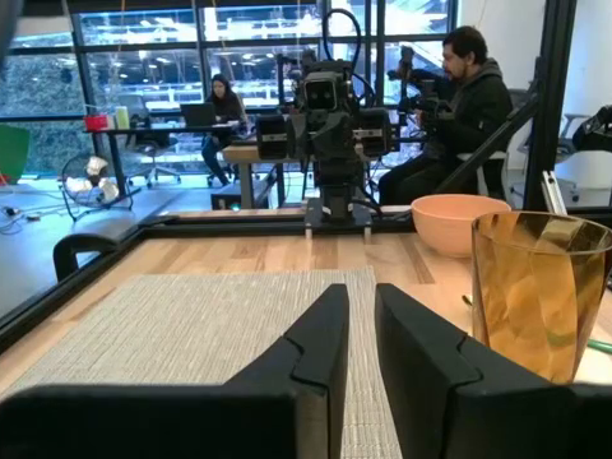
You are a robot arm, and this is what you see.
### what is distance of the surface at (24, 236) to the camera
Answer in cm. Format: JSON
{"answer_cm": 358.3}

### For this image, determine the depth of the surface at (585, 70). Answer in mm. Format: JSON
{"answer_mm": 3503}

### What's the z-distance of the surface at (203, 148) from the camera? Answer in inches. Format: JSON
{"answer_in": 166.8}

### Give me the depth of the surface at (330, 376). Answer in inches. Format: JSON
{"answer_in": 2.4}

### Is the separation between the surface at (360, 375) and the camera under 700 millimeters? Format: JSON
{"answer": true}

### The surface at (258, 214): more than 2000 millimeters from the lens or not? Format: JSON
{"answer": false}

